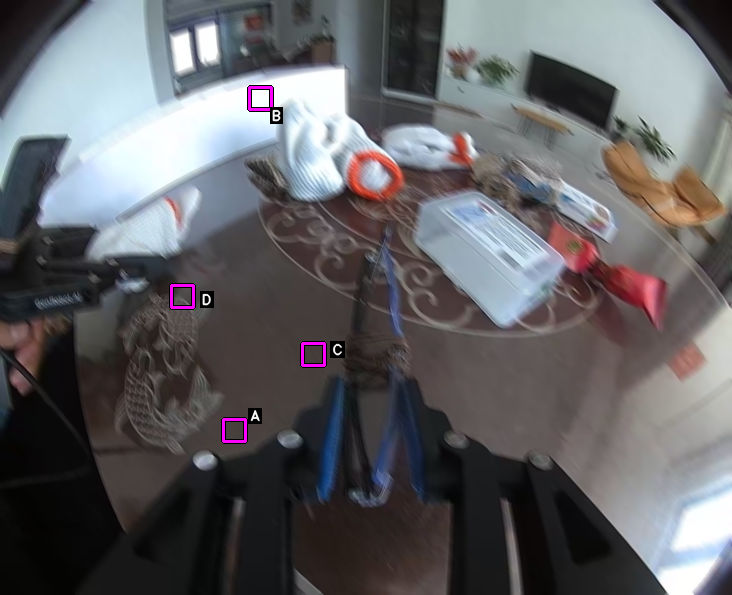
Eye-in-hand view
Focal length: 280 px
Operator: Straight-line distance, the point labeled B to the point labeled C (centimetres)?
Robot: 38.2 cm
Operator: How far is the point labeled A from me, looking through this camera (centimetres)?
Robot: 12.8 cm
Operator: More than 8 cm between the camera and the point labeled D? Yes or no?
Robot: Yes
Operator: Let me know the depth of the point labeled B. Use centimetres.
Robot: 29.3 cm
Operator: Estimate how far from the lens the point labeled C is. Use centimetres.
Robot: 15.9 cm
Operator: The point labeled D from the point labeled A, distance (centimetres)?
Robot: 11.8 cm
